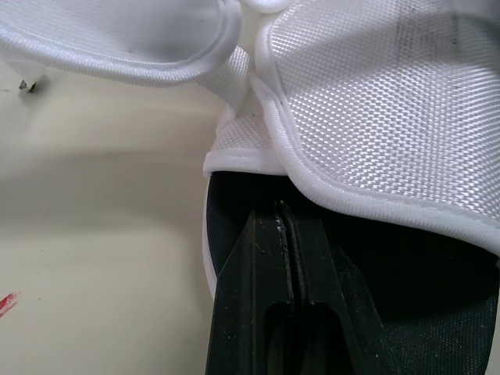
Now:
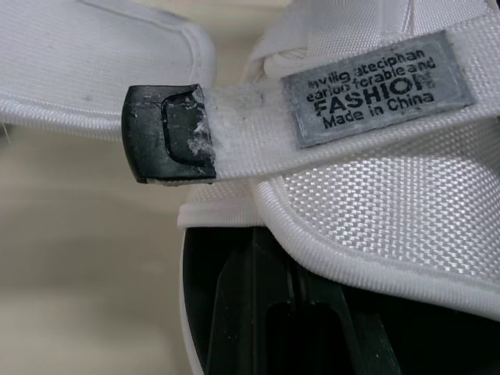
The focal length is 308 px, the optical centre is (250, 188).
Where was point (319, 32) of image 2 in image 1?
out of view
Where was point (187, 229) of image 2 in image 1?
[212, 173]
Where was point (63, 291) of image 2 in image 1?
[97, 238]
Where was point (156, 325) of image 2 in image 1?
[181, 267]
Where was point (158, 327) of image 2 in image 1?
[182, 269]
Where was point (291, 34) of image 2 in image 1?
out of view
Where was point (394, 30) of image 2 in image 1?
out of view
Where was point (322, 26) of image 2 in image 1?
out of view
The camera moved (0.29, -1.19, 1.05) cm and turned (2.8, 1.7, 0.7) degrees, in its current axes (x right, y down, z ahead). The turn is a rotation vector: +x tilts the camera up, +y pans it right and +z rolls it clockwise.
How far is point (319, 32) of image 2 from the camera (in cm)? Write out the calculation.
In image 1: out of view, so can't triangulate
Estimated depth ≈ 7.8 cm
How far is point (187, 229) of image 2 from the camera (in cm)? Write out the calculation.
In image 1: (212, 173)
Lens distortion: small
Without the rotation = (212, 173) rotated by (-2.8, -1.7, -0.7) degrees = (203, 189)
Disparity in y = 189 - 229 = -40 px
Pixels from centre = 189 - 188 = 1 px
Depth = (focal length * move down - pixels from centre * move ahead) / disparity = (308 * (-1.19) - 1 * 1.05) / (-40) = (-366.52 - 1.05) / (-40) = -367.57 / (-40) = 9.2 cm
